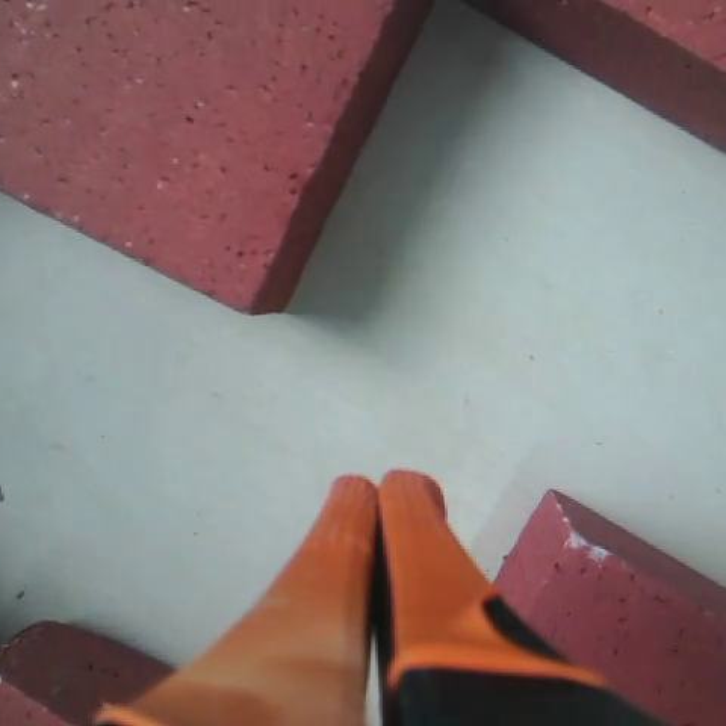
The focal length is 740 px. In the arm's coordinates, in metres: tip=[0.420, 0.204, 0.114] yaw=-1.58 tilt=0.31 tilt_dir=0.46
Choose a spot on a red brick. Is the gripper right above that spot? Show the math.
Red brick: pixel (56, 673)
Where the gripper would land: (430, 395)
Offset right in the image ≈ -0.109 m
Offset up in the image ≈ -0.085 m
Image right, in the arm's axes = (cos(yaw), sin(yaw)) = (cos(-1.58), sin(-1.58)) = (-0.009, -1.000)
Image up, in the arm's axes = (-sin(yaw), cos(yaw)) = (1.000, -0.009)
Move = offset right × image right + offset up × image up = -0.109 × (-0.009, -1.000) + (-0.085) × (1.000, -0.009) = (-0.084, 0.110) m
New position = tip + move = (0.420, 0.204) + (-0.084, 0.110) = (0.336, 0.314) m
Length of the move = √((-0.084)² + 0.110²) = 0.138 m
Lined up (within 0.02 m)? 0.138 ≥ 0.02, so no
